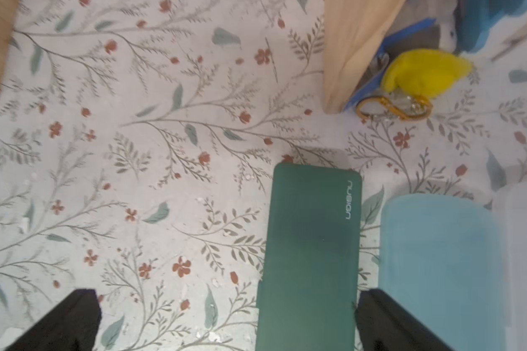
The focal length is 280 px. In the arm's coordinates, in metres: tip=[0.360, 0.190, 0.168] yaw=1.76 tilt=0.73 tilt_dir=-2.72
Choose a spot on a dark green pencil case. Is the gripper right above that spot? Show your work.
Dark green pencil case: at (307, 248)
Spot straight below the gripper: (262, 260)
Error right in the image ≈ 0.034 m
Error up in the image ≈ 0.010 m
Image right, in the arm's axes = (cos(yaw), sin(yaw)) = (cos(1.76), sin(1.76)) = (-0.188, 0.982)
Image up, in the arm's axes = (-sin(yaw), cos(yaw)) = (-0.982, -0.188)
Move = error right * image right + error up * image up = 0.034 * (-0.188, 0.982) + 0.010 * (-0.982, -0.188) = (-0.016, 0.032) m
Goal = tip + move = (0.360, 0.190) + (-0.016, 0.032) = (0.344, 0.222) m
Distance to move = sqrt((-0.016)^2 + 0.032^2) = 0.036 m
Lined up (within 0.02 m)? 0.036 >= 0.02, so no
